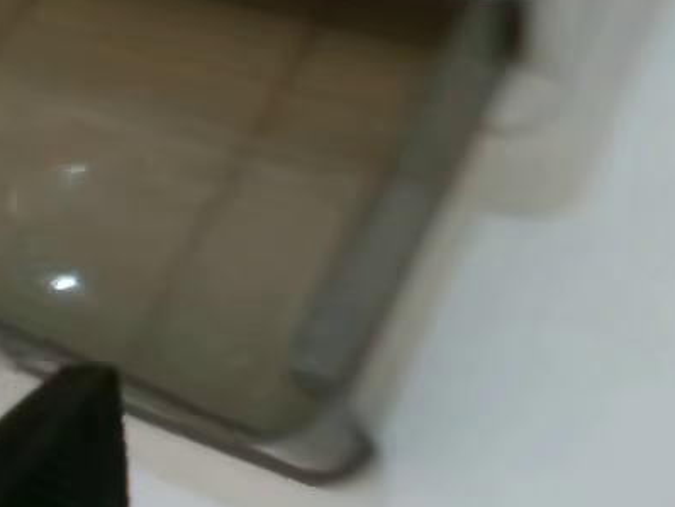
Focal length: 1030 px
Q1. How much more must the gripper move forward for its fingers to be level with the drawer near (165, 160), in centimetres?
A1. 26.7 cm

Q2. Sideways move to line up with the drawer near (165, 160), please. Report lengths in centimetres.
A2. Left 8.5 cm

